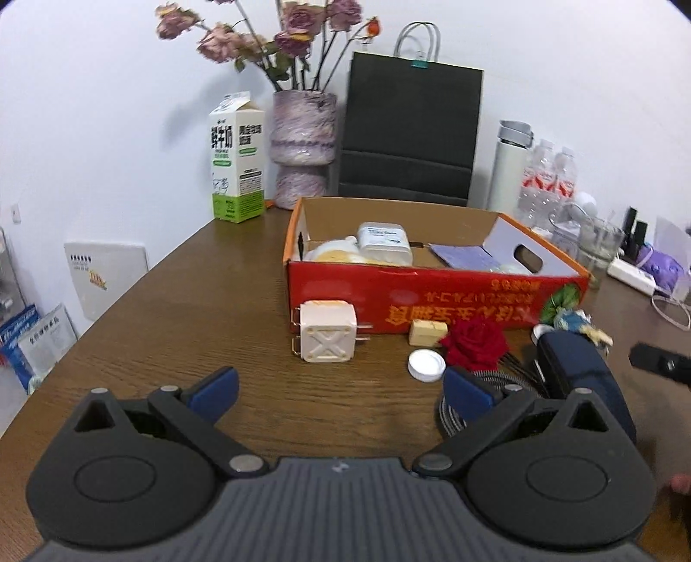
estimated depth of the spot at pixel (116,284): 87.8 centimeters
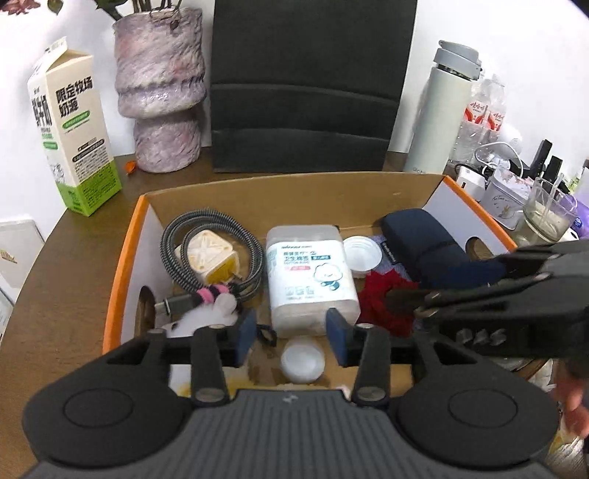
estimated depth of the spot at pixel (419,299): 14.9 centimeters
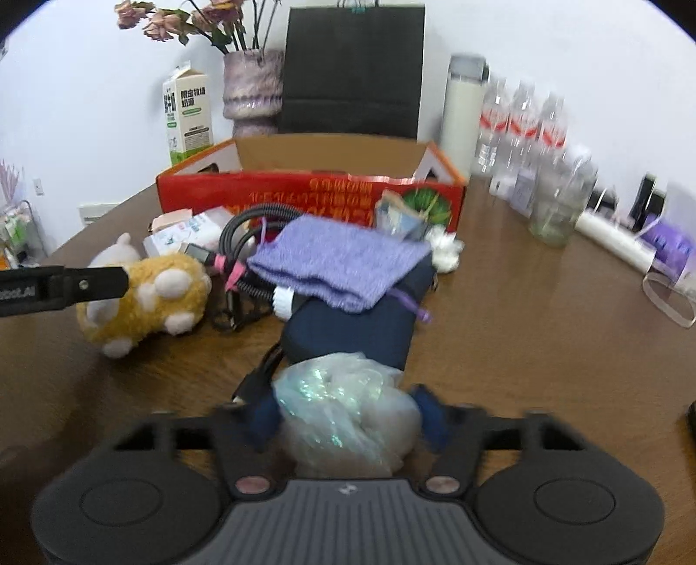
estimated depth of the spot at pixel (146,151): 72.0 centimeters
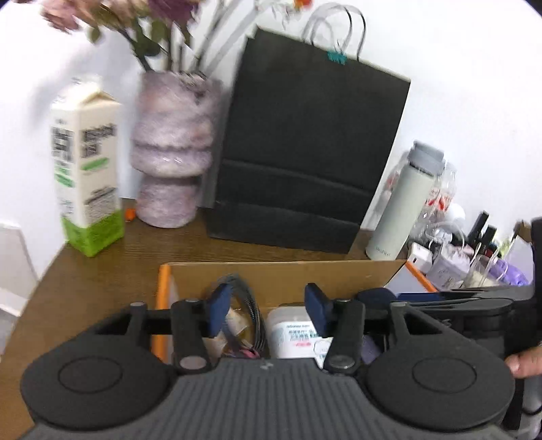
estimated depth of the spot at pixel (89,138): 21.9 centimeters
